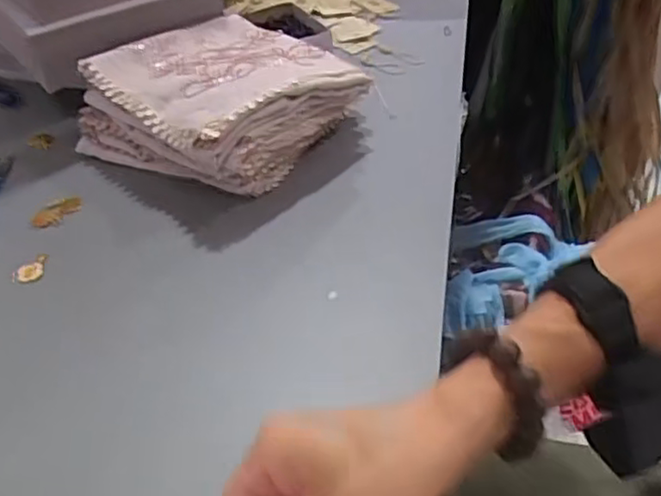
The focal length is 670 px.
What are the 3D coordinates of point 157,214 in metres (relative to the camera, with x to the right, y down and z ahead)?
(-0.142, -0.027, 0.548)

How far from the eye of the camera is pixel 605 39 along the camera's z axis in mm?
1110

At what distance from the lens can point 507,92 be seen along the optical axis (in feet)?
3.833

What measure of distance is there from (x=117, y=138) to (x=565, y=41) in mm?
847

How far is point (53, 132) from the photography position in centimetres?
63.2

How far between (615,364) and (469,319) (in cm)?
70.2

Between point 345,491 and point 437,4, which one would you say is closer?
point 345,491

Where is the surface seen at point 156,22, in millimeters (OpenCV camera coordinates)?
(-167, -216, 640)

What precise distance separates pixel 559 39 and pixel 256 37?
698mm

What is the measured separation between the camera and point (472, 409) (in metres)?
0.302

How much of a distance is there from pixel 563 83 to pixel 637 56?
13.4 cm

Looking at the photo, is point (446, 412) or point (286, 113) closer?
point (446, 412)

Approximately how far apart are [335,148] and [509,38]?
64.6cm

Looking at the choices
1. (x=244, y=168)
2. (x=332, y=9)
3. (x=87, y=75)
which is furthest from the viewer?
(x=332, y=9)

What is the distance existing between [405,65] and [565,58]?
54.7 centimetres

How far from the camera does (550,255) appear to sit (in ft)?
3.597

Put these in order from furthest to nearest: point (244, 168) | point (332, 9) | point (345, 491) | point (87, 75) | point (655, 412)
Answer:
point (332, 9) > point (87, 75) > point (244, 168) > point (655, 412) > point (345, 491)

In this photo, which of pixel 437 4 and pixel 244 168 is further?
pixel 437 4

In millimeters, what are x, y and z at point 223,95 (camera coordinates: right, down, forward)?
(-85, -121, 530)

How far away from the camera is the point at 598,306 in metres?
0.327

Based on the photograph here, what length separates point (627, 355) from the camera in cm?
32.5

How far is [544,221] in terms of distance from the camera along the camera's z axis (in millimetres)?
1182

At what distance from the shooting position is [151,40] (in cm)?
61.0
